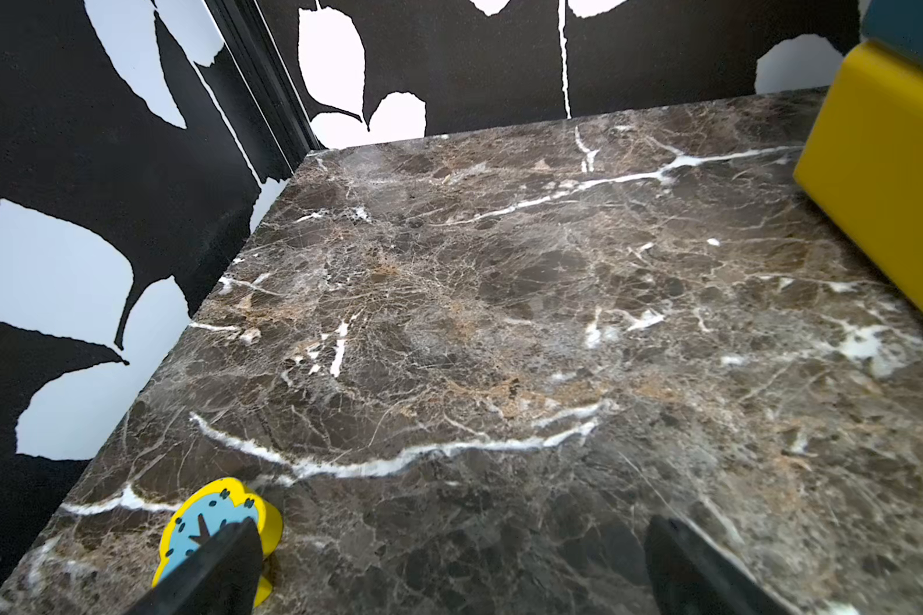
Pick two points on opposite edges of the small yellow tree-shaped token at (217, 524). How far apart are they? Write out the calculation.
Real span ≈ 5.0 cm
Edges: (162, 539), (277, 509)
Apparent span = √((277 − 162)² + (539 − 509)²) = 119 px
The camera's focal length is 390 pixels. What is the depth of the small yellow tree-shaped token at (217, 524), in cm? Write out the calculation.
Distance = focal length × real span ÷ apparent span = 390 × 5.0 ÷ 119 = 16.4 cm
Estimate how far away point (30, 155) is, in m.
0.234
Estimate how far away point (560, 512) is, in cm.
15.9
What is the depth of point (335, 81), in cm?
41.3
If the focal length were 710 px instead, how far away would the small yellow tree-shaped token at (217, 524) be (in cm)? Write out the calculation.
Distance = focal length × real span ÷ apparent span = 710 × 5.0 ÷ 119 = 29.8 cm
